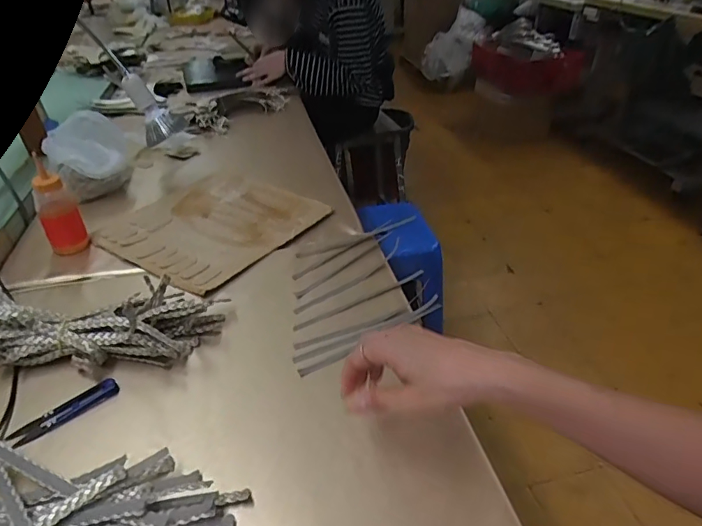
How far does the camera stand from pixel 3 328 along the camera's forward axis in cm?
49.0

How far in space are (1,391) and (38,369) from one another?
1.47 inches

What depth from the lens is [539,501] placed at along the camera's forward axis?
1.061 metres

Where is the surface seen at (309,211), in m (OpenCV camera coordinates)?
(-0.069, -0.086, 0.778)

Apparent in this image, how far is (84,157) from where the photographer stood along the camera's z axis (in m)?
0.785

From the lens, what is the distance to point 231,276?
0.626 m

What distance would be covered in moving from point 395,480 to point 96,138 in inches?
30.53

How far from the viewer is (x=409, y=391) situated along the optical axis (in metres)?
0.362

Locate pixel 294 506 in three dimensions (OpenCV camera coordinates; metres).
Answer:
(-0.047, 0.201, 0.385)

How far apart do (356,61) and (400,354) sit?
1.208 metres

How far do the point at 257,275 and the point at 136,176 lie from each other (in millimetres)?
439

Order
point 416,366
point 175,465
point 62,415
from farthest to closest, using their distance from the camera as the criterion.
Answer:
point 62,415 → point 175,465 → point 416,366

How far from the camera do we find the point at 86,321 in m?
0.505

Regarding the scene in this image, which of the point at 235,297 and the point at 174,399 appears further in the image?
the point at 235,297

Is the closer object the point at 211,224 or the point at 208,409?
the point at 208,409

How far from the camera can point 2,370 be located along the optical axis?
19.79 inches

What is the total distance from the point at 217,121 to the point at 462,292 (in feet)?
3.443

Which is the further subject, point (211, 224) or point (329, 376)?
point (211, 224)

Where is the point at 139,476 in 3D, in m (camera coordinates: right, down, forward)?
(-0.181, 0.182, 0.400)

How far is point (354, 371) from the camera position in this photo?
0.396 metres

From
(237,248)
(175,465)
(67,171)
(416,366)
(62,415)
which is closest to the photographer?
(416,366)

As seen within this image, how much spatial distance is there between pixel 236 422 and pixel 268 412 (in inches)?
1.25

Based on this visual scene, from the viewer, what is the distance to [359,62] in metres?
1.386
